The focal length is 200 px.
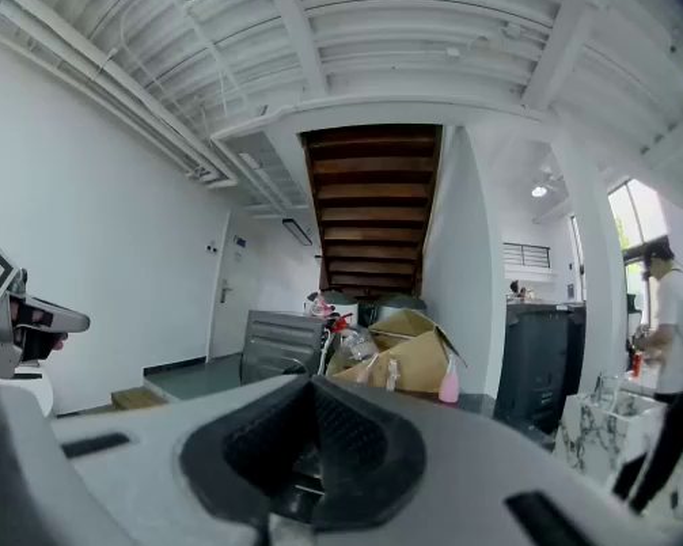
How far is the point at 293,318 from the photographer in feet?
3.792

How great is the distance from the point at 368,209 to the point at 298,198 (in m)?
1.185

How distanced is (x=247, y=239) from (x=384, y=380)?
9.458 ft

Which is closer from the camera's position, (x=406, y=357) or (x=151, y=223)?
(x=406, y=357)

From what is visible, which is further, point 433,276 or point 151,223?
point 433,276

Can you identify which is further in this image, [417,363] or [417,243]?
[417,243]

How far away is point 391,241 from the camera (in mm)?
2434

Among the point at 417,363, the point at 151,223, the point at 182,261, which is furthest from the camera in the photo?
the point at 182,261

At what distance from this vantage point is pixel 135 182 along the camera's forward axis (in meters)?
1.193

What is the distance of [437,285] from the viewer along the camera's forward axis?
7.169 ft

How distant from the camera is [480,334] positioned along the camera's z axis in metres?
1.184

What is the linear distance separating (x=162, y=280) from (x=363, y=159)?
233.9cm

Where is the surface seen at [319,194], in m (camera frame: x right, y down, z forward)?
(-0.222, -0.844, 2.120)

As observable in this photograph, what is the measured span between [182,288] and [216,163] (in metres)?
1.392

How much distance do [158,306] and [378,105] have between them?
2.615 meters

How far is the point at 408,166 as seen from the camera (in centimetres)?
182.1

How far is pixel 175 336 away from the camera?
1.735m

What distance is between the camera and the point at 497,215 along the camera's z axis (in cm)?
117.7

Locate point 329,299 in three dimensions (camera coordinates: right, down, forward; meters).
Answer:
(-0.113, 0.249, 1.900)

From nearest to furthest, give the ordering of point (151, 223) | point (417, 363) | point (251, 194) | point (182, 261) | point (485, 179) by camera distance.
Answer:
point (417, 363)
point (485, 179)
point (151, 223)
point (182, 261)
point (251, 194)

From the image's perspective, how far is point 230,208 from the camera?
252.8 cm

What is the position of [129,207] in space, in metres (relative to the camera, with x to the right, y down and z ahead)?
(-1.806, -0.598, 1.179)

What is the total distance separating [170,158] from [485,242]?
285.5cm
